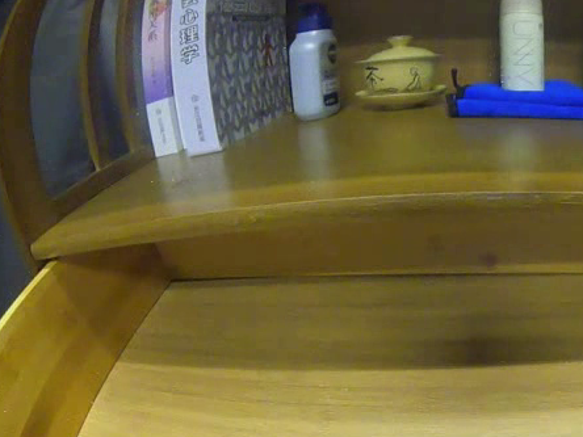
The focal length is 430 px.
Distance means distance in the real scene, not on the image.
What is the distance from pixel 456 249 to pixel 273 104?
10.51 inches

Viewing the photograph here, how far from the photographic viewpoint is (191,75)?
1.097 feet

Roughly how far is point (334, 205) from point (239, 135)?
0.706 feet

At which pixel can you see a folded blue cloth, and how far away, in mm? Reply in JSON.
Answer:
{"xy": [533, 100], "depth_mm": 295}

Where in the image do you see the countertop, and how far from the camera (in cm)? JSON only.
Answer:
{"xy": [435, 179], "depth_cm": 19.4}

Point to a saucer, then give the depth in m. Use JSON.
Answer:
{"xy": [401, 100], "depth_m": 0.373}

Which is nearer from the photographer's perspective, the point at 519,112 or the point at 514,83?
the point at 519,112

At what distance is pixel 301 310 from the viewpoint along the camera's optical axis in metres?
0.307

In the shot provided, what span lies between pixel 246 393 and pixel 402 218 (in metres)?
0.157

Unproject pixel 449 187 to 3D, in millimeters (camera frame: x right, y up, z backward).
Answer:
(69, 17, -183)

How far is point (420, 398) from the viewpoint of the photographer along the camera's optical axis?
20.4 centimetres

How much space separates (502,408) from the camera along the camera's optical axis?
180 mm

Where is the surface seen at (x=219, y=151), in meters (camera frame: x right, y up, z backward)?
(-0.064, 0.064, -0.356)

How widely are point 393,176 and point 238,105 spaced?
0.219 meters

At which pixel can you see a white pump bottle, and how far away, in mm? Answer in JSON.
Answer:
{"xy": [521, 34], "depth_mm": 343}

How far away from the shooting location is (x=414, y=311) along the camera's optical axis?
10.71 inches

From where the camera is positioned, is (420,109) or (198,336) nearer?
(198,336)

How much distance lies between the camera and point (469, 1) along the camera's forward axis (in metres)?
0.408

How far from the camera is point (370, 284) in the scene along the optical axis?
313 mm

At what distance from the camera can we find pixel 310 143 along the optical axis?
30.8cm

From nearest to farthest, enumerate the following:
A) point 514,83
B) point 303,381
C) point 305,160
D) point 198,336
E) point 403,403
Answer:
point 403,403, point 303,381, point 305,160, point 198,336, point 514,83

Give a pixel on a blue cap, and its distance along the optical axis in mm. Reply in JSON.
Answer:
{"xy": [313, 17], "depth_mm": 364}
